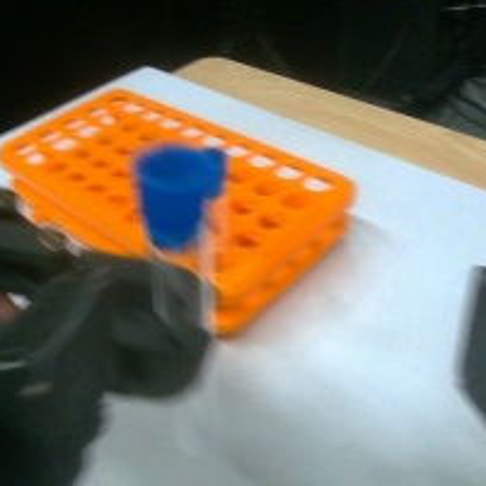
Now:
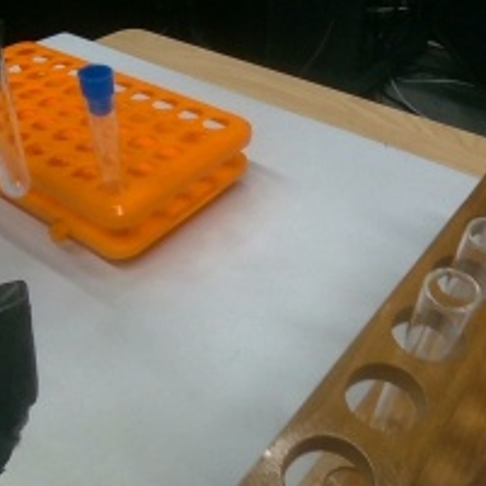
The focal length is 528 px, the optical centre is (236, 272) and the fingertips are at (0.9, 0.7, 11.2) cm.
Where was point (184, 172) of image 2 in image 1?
[292, 242]
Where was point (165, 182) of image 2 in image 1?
[273, 254]
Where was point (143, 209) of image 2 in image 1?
[252, 285]
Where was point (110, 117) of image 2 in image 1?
[220, 199]
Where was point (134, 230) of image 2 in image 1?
[240, 305]
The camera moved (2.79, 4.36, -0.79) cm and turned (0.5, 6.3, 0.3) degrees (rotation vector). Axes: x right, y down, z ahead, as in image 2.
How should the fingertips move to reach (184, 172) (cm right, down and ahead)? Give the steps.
In image 1: (292, 242)
Lens distortion: small
Without the rotation = (292, 242) rotated by (-0.5, -6.3, -0.3) degrees = (234, 247)
Parallax in y = 247 − 172 = 75 px
Pixels from centre = 247 − 272 = -25 px
Depth = (focal length × move down − pixels from centre × move ahead) ÷ parallax = (528 × 4.36 − (-25) × (-0.79)) ÷ 75 = (2302.08 − 19.75) ÷ 75 = 2282.33 ÷ 75 = 30.4 cm
Right of the camera = (x − centre x) × depth ÷ focal length = (184 − 236) × 30.4 ÷ 528 = -3.0 cm
Down from the camera = (y − centre y) × depth ÷ focal length = (172 − 272) × 30.4 ÷ 528 = -5.8 cm
Offset = (right, down, depth) − fingertips = (-3.0, -5.8, 30.4) − (0.9, 0.7, 11.2) = (-3.9, -6.5, 19.2) cm
Is that point where the fingertips would close? no
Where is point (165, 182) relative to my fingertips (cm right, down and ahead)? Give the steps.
In image 1: (273, 254)
Lens distortion: small
Without the rotation = (273, 254) rotated by (-0.5, -6.3, -0.3) degrees = (215, 259)
Parallax in y = 259 − 182 = 77 px
Pixels from centre = 259 − 272 = -13 px
Depth = (focal length × move down − pixels from centre × move ahead) ÷ parallax = (528 × 4.36 − (-13) × (-0.79)) ÷ 77 = (2302.08 − 10.27) ÷ 77 = 2291.81 ÷ 77 = 29.8 cm
Right of the camera = (x − centre x) × depth ÷ focal length = (165 − 236) × 29.8 ÷ 528 = -4.0 cm
Down from the camera = (y − centre y) × depth ÷ focal length = (182 − 272) × 29.8 ÷ 528 = -5.1 cm
Offset = (right, down, depth) − fingertips = (-4.0, -5.1, 29.8) − (0.9, 0.7, 11.2) = (-4.9, -5.8, 18.6) cm
Is that point where the fingertips would close? no
